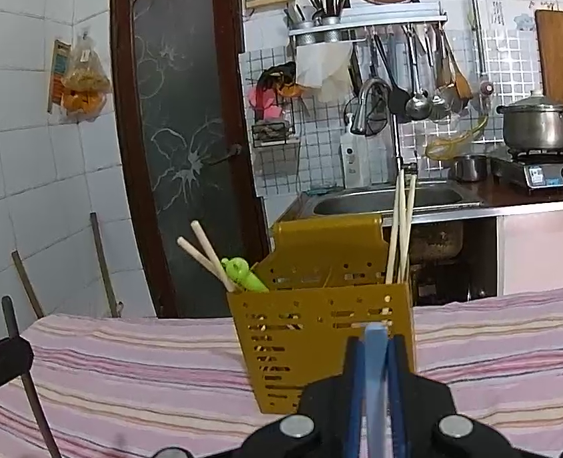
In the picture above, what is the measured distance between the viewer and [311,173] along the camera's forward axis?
162.5 cm

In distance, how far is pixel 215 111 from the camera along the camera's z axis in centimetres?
167.2

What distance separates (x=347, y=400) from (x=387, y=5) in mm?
1625

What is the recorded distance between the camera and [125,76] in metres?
1.709

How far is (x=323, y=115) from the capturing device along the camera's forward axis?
1.554 metres

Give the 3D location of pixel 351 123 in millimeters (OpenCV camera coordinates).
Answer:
(250, -391, 1479)

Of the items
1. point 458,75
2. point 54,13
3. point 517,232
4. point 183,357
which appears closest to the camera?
point 183,357

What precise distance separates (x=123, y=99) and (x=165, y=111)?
235 millimetres

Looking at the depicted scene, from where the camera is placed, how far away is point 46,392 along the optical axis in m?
0.435

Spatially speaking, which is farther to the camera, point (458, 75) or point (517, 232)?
point (458, 75)

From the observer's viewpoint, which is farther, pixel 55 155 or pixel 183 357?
pixel 55 155

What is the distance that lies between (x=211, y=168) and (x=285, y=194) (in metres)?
0.344

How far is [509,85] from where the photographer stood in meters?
1.367

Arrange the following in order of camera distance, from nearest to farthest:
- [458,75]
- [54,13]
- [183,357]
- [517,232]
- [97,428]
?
[97,428]
[183,357]
[517,232]
[458,75]
[54,13]

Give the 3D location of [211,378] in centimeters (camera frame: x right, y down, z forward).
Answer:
(-8.4, 16.5, 43.8)

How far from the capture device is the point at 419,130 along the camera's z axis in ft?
4.772

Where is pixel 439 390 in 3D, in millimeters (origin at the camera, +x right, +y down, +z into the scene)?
(35, 38, 84)

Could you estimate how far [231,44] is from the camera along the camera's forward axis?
157.4 centimetres

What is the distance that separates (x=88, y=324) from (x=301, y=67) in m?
1.108

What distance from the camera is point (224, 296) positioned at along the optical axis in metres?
1.884

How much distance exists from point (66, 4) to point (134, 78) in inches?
23.82

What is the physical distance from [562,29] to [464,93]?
56.3 cm
